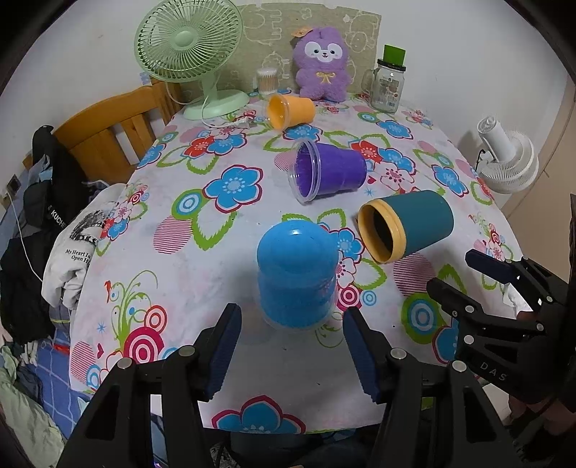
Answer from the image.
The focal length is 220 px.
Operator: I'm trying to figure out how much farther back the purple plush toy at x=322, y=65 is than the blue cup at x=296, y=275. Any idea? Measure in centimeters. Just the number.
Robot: 25.0
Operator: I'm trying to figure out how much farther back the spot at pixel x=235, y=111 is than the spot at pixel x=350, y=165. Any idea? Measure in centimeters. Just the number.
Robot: 19.9
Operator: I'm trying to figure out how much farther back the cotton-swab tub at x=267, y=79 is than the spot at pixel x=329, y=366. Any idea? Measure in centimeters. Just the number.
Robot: 27.6
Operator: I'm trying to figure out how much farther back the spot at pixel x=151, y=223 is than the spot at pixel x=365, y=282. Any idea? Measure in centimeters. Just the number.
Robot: 4.5
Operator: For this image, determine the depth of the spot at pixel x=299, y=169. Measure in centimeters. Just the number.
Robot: 27.7
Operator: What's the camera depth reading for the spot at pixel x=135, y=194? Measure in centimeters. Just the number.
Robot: 29.0
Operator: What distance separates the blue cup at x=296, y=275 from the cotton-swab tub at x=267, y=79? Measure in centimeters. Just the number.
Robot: 56.4
